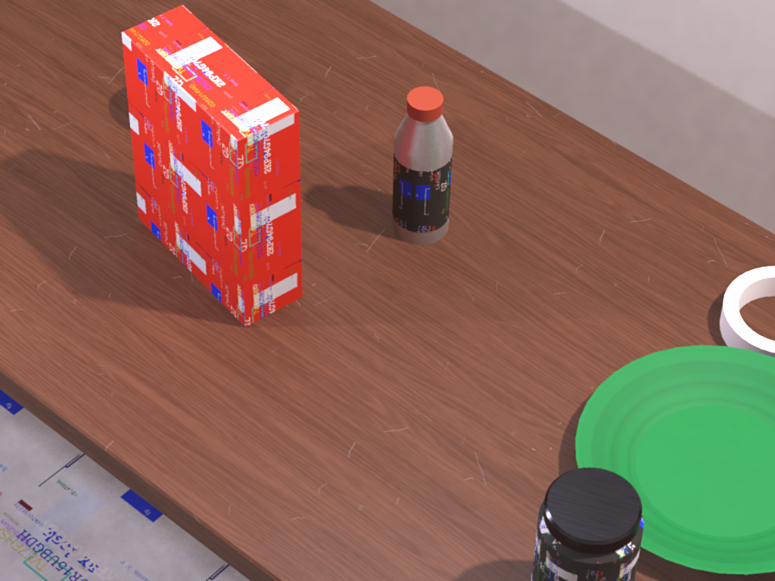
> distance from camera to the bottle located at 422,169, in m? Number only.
1.80
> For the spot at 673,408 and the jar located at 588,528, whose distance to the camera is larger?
spot at 673,408
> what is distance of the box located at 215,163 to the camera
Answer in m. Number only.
1.69
